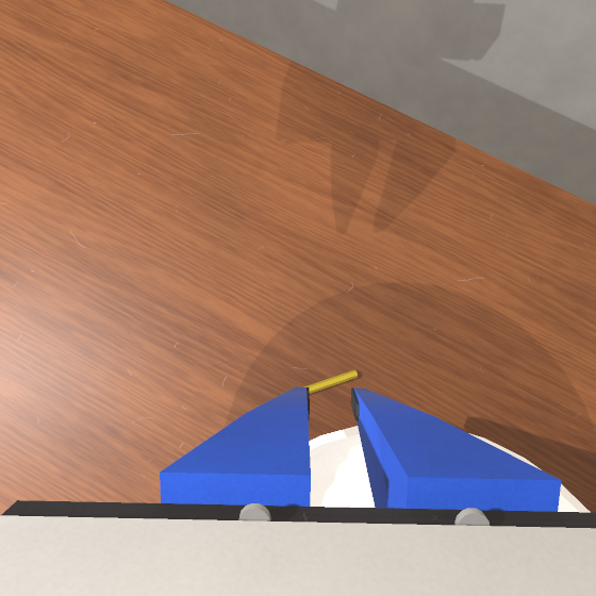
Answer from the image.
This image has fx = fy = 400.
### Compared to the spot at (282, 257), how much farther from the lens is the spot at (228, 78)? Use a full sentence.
From the viewpoint, the spot at (228, 78) is farther than the spot at (282, 257) by approximately 0.034m.

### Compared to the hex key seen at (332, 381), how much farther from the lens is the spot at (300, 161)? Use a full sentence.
From the viewpoint, the spot at (300, 161) is farther than the hex key seen at (332, 381) by approximately 0.041m.

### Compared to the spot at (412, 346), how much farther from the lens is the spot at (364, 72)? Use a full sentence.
From the viewpoint, the spot at (364, 72) is farther than the spot at (412, 346) by approximately 0.327m.

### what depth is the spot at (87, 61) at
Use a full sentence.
The camera's distance to the spot at (87, 61) comes out to 0.254m.

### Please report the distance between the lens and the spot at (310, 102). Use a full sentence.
In this image, the depth of the spot at (310, 102) is roughly 0.255m.

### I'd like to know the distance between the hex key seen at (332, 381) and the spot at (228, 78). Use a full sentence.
Measured in 3D, the distance from the hex key seen at (332, 381) to the spot at (228, 78) is 0.203m.

